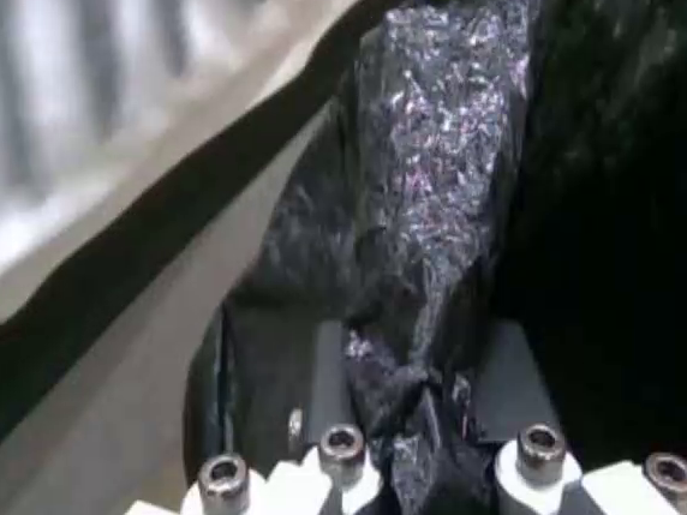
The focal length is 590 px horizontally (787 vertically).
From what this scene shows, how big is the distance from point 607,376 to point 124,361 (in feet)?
1.29

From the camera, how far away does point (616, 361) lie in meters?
0.20

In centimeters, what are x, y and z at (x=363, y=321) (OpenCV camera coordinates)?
(0.4, 1.0, 11.7)

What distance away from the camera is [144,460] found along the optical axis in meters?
0.55

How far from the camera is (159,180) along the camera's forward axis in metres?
0.42

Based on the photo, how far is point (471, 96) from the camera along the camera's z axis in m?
0.13

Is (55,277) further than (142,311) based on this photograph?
No

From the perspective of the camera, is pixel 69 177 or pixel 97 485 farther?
pixel 97 485

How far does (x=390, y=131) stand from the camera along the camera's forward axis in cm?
13.1

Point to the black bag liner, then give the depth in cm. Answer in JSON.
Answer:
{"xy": [448, 165], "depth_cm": 12.4}

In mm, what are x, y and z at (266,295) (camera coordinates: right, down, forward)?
(-21, 8, 158)

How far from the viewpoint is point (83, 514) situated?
20.10 inches

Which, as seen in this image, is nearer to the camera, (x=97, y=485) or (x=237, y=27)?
(x=237, y=27)

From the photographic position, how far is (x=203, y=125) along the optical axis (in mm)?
404

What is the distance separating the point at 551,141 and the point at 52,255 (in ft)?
0.90

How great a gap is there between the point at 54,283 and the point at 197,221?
135mm

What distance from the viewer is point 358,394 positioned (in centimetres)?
10.9

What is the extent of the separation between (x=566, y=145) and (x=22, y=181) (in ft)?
0.80
